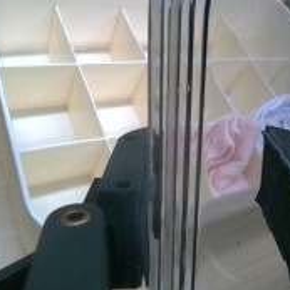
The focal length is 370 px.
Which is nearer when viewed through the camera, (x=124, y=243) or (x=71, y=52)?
(x=124, y=243)

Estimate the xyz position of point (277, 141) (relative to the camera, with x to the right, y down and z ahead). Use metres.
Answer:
(0.034, -0.001, 0.091)

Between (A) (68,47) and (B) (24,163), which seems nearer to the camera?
(B) (24,163)

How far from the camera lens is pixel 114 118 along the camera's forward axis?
30.4cm

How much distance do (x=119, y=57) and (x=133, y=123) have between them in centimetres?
6.4

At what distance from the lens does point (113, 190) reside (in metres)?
0.074

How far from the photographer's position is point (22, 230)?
0.222 meters

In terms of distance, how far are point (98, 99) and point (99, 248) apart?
25.1 centimetres

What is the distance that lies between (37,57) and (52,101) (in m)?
0.053

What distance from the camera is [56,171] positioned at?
244mm

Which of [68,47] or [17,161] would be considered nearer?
[17,161]

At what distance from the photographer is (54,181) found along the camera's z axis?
0.839 feet

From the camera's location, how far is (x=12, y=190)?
22.0 centimetres

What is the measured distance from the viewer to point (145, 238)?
0.082m

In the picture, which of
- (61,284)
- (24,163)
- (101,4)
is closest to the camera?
(61,284)

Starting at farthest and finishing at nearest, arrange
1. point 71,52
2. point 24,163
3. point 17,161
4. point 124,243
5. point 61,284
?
point 71,52
point 24,163
point 17,161
point 124,243
point 61,284

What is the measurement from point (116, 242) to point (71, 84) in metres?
0.214

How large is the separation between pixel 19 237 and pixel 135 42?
17.0cm

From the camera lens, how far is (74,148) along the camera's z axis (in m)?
0.228

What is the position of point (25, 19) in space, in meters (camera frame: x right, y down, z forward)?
(-0.092, -0.098, 0.286)

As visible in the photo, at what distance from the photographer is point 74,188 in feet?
0.851

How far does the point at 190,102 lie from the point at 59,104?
22.3 cm

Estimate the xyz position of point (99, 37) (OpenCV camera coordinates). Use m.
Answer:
(-0.040, -0.097, 0.329)
